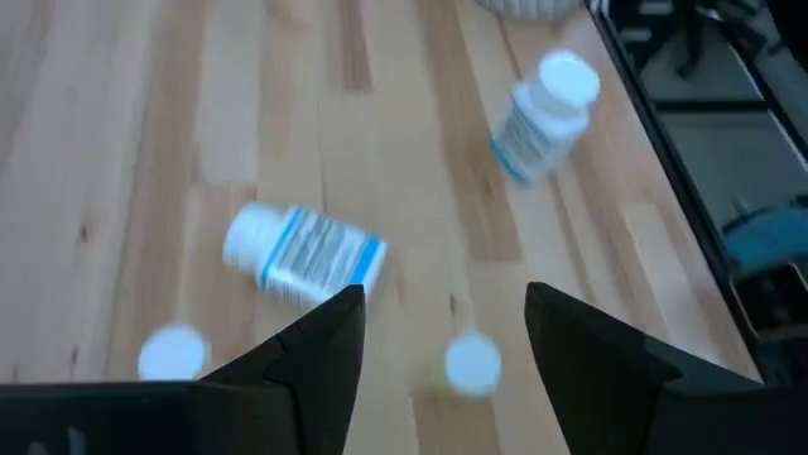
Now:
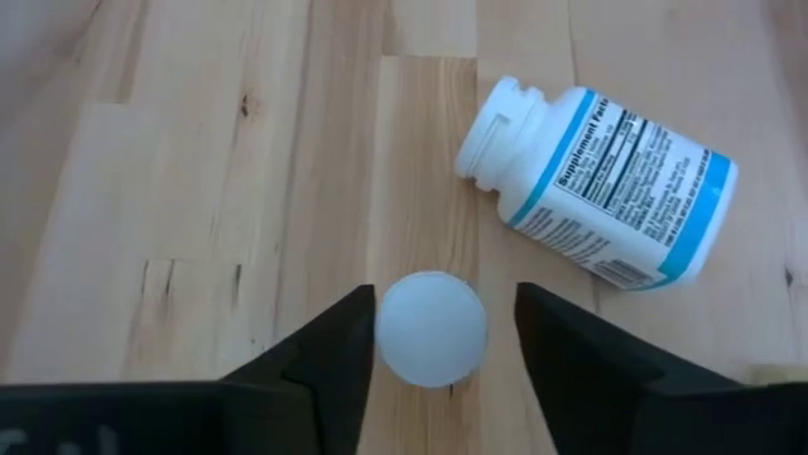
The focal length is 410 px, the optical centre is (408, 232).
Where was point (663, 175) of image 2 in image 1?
[336, 256]
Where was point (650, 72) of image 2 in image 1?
[369, 186]
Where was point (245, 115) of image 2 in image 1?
[84, 241]
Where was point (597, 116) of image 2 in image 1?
[301, 225]
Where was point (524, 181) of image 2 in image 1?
[259, 267]
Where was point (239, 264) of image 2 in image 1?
[76, 345]
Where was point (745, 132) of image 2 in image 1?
[426, 218]
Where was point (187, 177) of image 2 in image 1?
[35, 288]
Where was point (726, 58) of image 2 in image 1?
[416, 173]
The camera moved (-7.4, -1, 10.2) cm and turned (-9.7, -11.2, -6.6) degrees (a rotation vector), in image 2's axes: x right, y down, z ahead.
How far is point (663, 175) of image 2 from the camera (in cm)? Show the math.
Match in image 1: (336, 256)
Lens distortion: small
Corrected for the turn = (336, 256) rotated by (9.7, 11.2, 6.6) degrees = (418, 183)
Parallax in x = 418 - 663 = -245 px
Pixels from centre = 418 - 408 = 10 px
Depth = (focal length · move right - pixels from centre · move ahead) / parallax = (410 · (-7.4) - 10 · 10.2) / (-245) = (-3034 - 102) / (-245) = -3136 / (-245) = 12.8 cm
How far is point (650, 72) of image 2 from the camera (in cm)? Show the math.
Match in image 1: (369, 186)
Lens distortion: small
Corrected for the turn = (369, 186) rotated by (9.7, 11.2, 6.6) degrees = (459, 114)
Parallax in x = 459 - 650 = -191 px
Pixels from centre = 459 - 408 = 51 px
Depth = (focal length · move right - pixels from centre · move ahead) / parallax = (410 · (-7.4) - 51 · 10.2) / (-191) = (-3034 - 520.2) / (-191) = -3554.2 / (-191) = 18.6 cm
